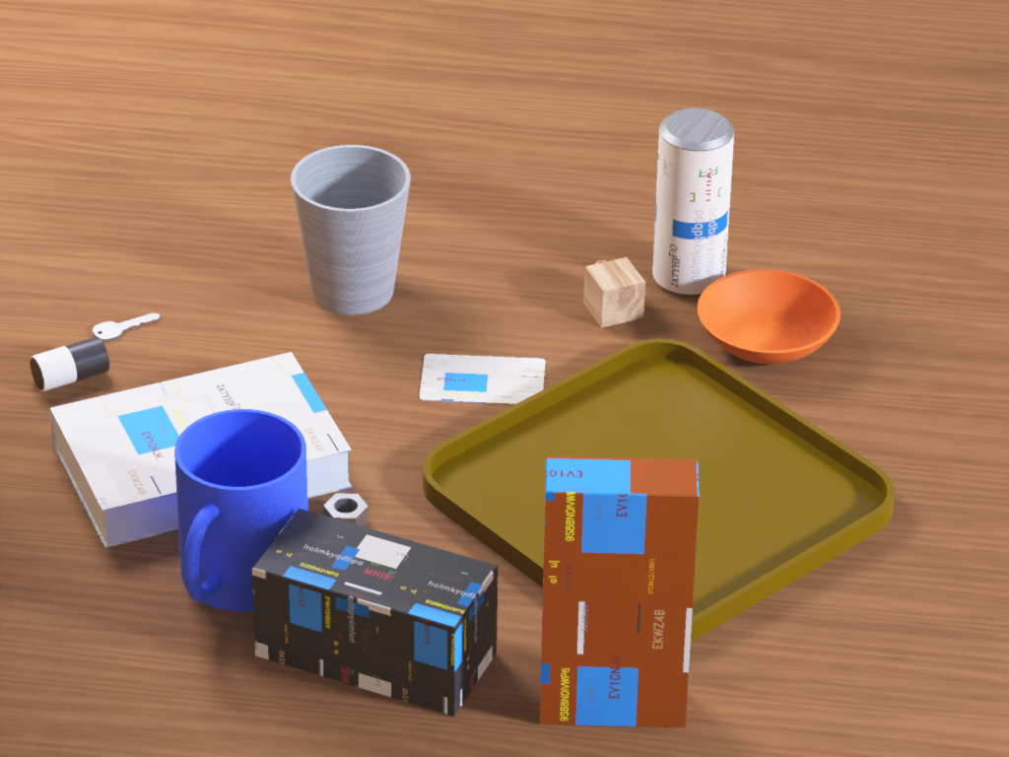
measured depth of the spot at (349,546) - 2.2 m
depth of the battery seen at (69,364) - 2.5 m
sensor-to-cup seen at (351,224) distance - 2.5 m
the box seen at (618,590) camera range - 2.2 m
